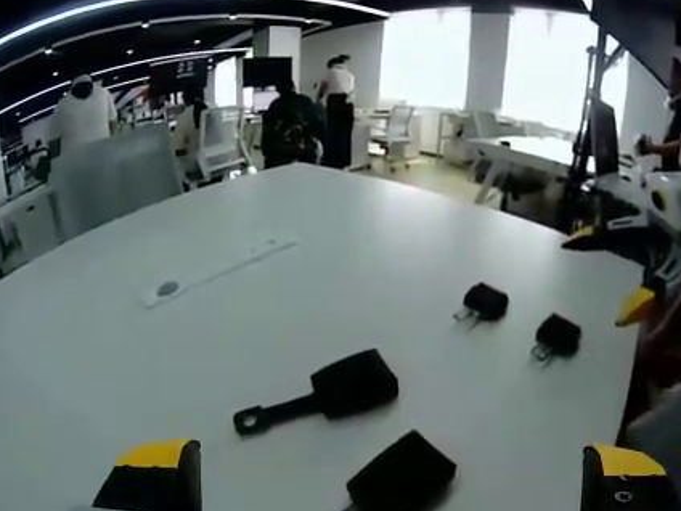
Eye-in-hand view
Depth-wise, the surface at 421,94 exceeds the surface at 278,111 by 1.43 metres.
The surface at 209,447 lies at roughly 0.26 metres from the camera.
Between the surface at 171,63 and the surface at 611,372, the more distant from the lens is the surface at 171,63.
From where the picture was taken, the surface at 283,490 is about 0.22 metres away.
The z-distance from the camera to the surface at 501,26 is 3.12 metres.
